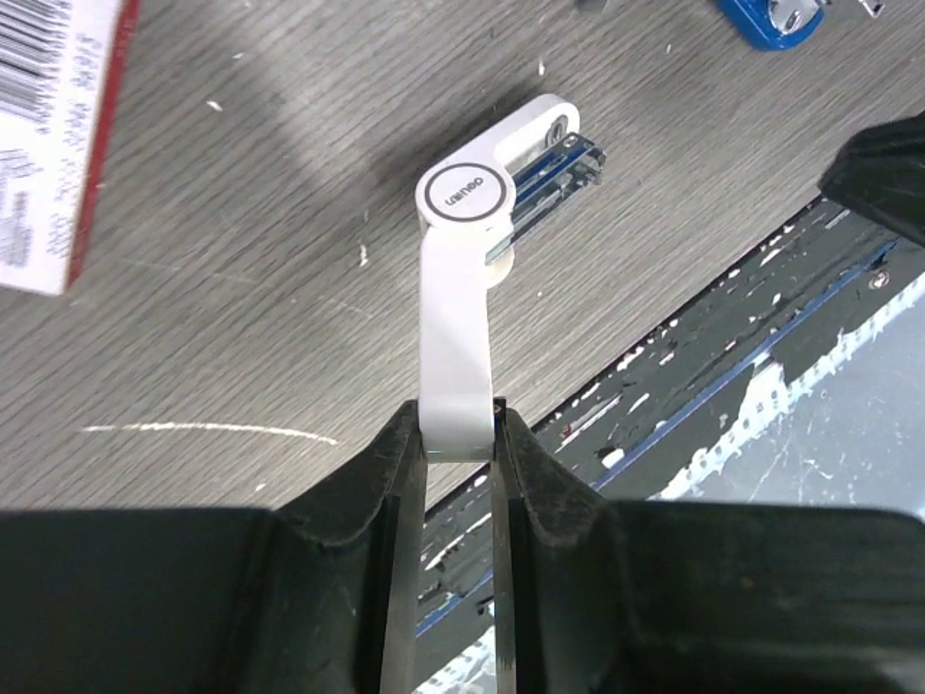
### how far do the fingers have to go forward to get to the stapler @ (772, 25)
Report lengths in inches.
Around 4.9 in.

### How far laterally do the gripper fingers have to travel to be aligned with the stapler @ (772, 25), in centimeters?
10.7 cm right.

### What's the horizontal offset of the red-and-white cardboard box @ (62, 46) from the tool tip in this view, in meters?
0.077 m left.

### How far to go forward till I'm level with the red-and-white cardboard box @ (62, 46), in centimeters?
Around 3.4 cm.

